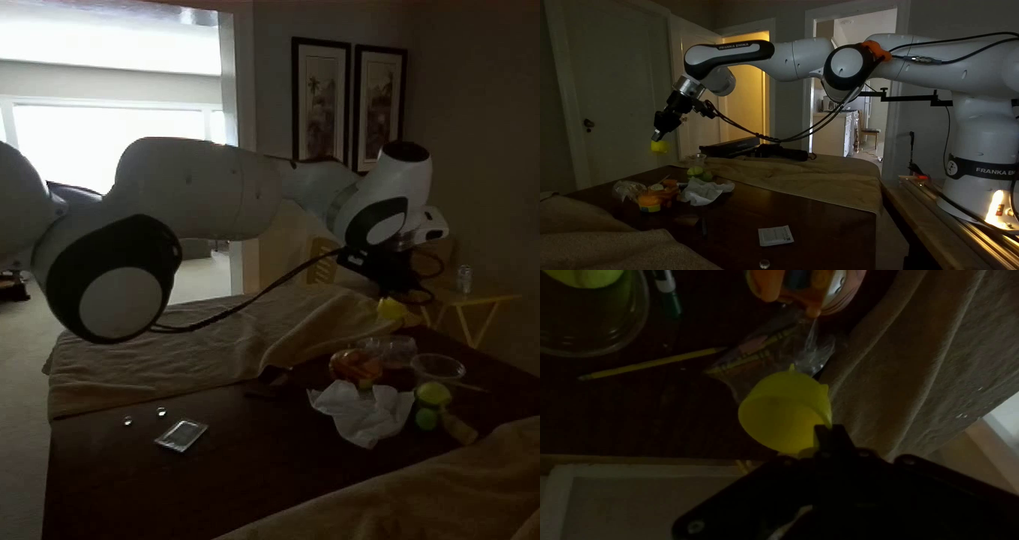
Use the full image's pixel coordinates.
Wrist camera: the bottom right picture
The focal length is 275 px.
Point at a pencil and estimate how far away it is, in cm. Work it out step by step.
Location: (652, 363)
Endpoints: (578, 378), (725, 348)
Size in the image = √((725 - 578)² + (378 - 348)²) = 150 px
Physical size ≈ 17.3 cm
Depth = focal length × physical size / size in the image = 275 × 17.3 / 150 = 31.7 cm
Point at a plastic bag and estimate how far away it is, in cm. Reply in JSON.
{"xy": [779, 350], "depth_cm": 34.8}
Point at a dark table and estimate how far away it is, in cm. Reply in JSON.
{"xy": [671, 420], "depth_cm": 41.5}
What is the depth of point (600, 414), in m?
0.37
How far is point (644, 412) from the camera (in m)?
0.39
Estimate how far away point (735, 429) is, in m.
0.47
